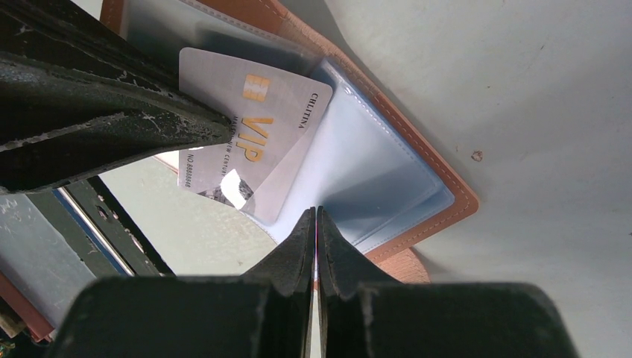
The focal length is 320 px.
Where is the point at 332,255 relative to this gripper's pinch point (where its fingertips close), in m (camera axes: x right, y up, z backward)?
(0.005, -0.005, 0.058)

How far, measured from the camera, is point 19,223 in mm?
362

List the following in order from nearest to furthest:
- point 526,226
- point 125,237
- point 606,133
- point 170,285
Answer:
point 170,285, point 606,133, point 526,226, point 125,237

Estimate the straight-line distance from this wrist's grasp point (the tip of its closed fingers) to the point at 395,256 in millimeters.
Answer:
42

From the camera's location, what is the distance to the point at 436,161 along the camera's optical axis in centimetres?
12.2

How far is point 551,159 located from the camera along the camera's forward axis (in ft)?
0.350

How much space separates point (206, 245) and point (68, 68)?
0.511 ft

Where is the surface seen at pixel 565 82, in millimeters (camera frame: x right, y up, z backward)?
(74, 29, -95)

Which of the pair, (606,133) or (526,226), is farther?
(526,226)

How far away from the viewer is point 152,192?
222 mm

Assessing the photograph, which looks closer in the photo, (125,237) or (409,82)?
(409,82)

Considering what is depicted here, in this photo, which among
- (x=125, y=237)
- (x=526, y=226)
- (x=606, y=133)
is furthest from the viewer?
(x=125, y=237)

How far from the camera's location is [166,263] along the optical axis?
0.864 ft

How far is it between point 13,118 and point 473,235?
6.62 inches

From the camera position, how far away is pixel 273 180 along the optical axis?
0.152 metres

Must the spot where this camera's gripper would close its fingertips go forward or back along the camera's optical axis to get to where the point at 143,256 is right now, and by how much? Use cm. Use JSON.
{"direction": "forward", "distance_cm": 12.4}

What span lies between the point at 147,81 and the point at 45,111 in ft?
0.107

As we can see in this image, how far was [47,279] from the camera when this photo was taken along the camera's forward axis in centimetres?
42.3

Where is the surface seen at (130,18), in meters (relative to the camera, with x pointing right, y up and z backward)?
(-0.062, 0.053, -0.106)

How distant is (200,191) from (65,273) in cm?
33.8

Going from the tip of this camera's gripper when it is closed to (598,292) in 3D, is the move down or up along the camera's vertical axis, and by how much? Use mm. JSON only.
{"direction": "down", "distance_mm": 26}

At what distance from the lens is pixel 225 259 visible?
0.222m

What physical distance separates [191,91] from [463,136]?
101 mm

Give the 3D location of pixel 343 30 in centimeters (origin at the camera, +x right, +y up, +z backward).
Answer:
(0.9, 5.4, -11.6)

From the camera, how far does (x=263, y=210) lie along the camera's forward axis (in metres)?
0.166

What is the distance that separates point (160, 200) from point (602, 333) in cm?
24.8

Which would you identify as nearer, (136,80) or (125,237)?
(136,80)
